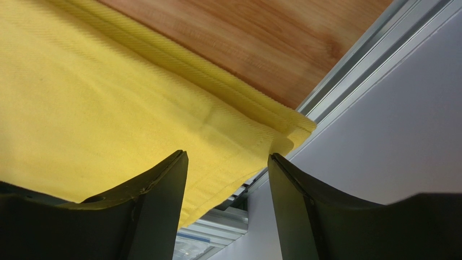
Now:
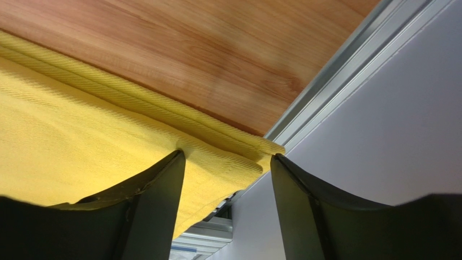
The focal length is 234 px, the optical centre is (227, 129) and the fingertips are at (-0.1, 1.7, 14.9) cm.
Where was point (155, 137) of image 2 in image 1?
[189, 103]
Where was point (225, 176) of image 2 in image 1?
[256, 148]
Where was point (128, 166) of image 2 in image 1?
[157, 136]
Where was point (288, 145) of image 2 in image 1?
[322, 124]
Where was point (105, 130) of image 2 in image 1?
[142, 93]
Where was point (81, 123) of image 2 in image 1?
[120, 83]
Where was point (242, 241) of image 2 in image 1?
[256, 233]
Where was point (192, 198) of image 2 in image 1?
[217, 175]
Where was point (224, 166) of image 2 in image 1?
[256, 137]
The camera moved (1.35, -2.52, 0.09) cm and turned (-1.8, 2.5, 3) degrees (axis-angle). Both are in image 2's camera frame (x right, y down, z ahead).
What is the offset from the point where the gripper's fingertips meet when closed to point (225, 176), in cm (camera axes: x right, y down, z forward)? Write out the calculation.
Same point in image 1: (256, 148)
Lens distortion: small
Without the rotation = (256, 148) rotated by (1.8, -2.5, -3) degrees = (246, 139)
Shift in y = 139 − 176 = -37 px
Pixels from centre = 139 − 129 = 10 px
Depth = (focal length × move down − pixels from centre × move ahead) / shift = (234 × (-2.52) − 10 × 0.09) / (-37) = (-589.68 − 0.9) / (-37) = -590.58 / (-37) = 16.0 cm
Right of the camera = (x − centre x) × depth / focal length = (225 − 227) × 16.0 / 234 = -0.1 cm
Down from the camera = (y − centre y) × depth / focal length = (176 − 129) × 16.0 / 234 = 3.2 cm
Offset = (right, down, depth) − fingertips = (-0.1, 3.2, 16.0) − (-0.1, 1.7, 14.9) = (0.0, 1.5, 1.1) cm
Between the fingers? maybe
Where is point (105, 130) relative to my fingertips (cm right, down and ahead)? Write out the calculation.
Same point in image 1: (142, 93)
Lens distortion: small
Without the rotation = (142, 93) rotated by (1.8, -2.5, -3) degrees = (128, 90)
Shift in y = 90 − 130 = -40 px
Pixels from centre = 90 − 129 = -39 px
Depth = (focal length × move down − pixels from centre × move ahead) / shift = (234 × (-2.52) − (-39) × 0.09) / (-40) = (-589.68 − (-3.51)) / (-40) = -586.17 / (-40) = 14.7 cm
Right of the camera = (x − centre x) × depth / focal length = (105 − 227) × 14.7 / 234 = -7.7 cm
Down from the camera = (y − centre y) × depth / focal length = (130 − 129) × 14.7 / 234 = 0.1 cm
Offset = (right, down, depth) − fingertips = (-7.7, 0.1, 14.7) − (-0.1, 1.7, 14.9) = (-7.6, -1.6, -0.2) cm
Between the fingers? no
